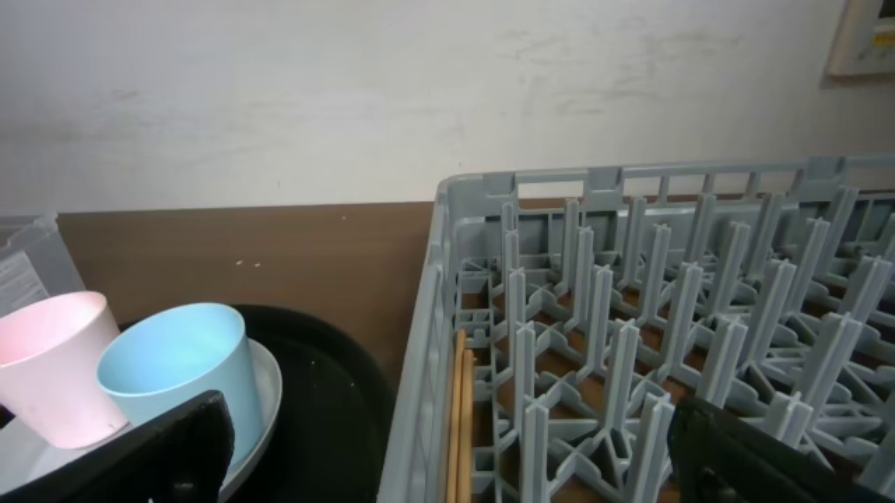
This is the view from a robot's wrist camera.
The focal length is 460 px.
Q: What is the current distance between the fingertips and the blue cup near (178,356)? [cm]
A: approx 25.8 centimetres
Q: Please estimate how far the pink cup near (53,396) lies ahead of the gripper tips along its pointing axis. [cm]
A: Around 13.6 centimetres to go.
Q: Need the left-right offset of the pink cup near (53,396) wrt the fingertips. [cm]
A: 23.5 centimetres to the left.
